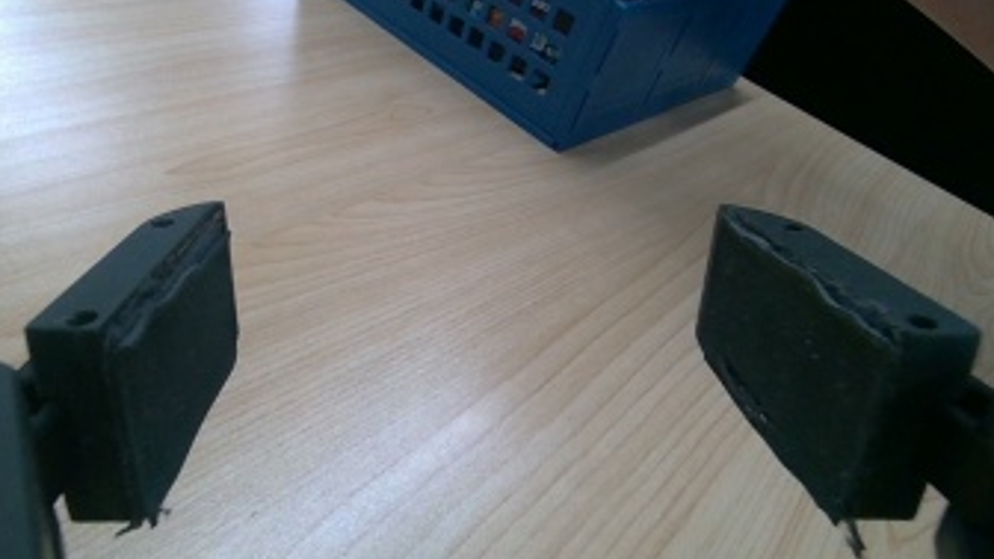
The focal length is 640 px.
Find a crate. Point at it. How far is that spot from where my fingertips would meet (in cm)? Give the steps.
Where the fingertips would meet: pixel (457, 223), depth ≈ 10.8 cm
Crate: pixel (584, 60), depth ≈ 34.0 cm
Forward = object depth - fingertip depth = 34.0 - 10.8 = 23.2 cm
Right of the fingertips ≈ 7.8 cm
Down from the fingertips ≈ -9.7 cm
Straight-line distance = √(forward² + right² + down²) = √(23.2² + 7.8² + (-9.7)²) = 26.3 cm
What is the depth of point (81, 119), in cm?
28.6
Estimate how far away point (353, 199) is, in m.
0.292
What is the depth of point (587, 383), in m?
0.245
